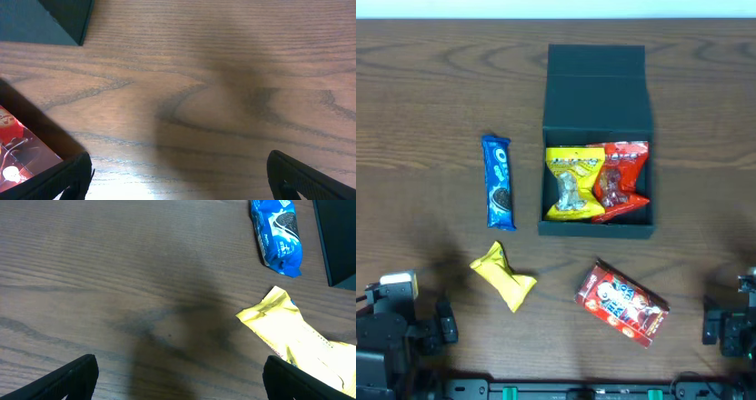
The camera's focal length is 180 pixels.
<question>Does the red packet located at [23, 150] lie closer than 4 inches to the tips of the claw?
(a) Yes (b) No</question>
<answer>(b) No</answer>
